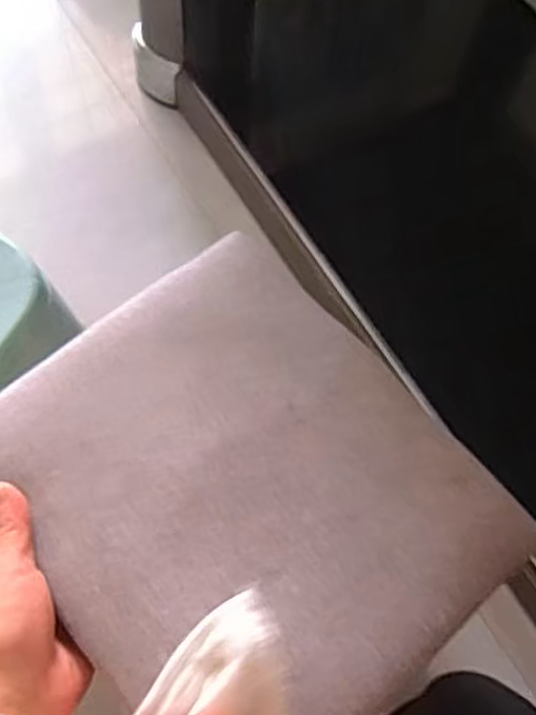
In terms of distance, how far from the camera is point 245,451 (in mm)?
500

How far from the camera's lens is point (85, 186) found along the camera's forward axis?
3.349 feet

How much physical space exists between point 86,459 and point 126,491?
0.112ft

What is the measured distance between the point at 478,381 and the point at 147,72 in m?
0.669

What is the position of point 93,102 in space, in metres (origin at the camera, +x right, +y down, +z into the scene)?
(-0.247, -0.360, 1.088)

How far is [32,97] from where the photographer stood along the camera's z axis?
3.638ft

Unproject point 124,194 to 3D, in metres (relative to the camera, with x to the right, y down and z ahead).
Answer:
(-0.187, -0.213, 1.010)

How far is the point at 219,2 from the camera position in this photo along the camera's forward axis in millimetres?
883

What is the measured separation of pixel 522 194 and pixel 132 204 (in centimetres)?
53.1

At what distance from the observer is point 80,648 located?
450mm

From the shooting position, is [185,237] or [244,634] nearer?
[244,634]

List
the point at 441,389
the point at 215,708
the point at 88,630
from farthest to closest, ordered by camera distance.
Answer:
1. the point at 441,389
2. the point at 88,630
3. the point at 215,708

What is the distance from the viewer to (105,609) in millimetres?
452

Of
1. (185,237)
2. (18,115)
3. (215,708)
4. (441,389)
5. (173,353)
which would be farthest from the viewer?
(441,389)

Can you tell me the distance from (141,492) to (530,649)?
0.495 m

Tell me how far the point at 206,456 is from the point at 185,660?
124mm

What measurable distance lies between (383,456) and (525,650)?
409mm

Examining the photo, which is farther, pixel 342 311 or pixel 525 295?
pixel 525 295

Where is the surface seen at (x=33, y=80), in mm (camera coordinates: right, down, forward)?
(-344, -406, 1126)

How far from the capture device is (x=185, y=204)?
0.984 metres

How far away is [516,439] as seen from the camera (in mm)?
1140

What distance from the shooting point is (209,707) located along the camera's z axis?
1.330 ft
